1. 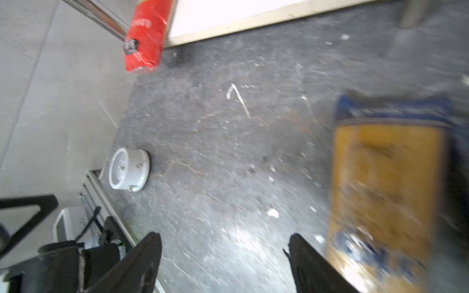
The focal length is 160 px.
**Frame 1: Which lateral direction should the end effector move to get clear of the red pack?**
Right

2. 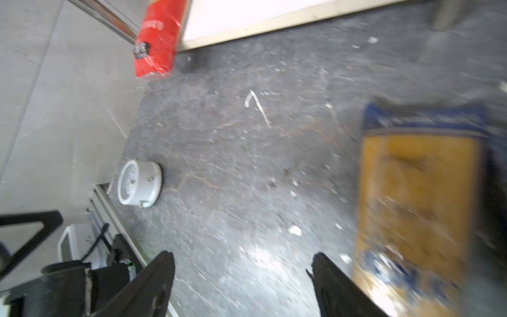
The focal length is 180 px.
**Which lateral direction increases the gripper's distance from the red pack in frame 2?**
Right

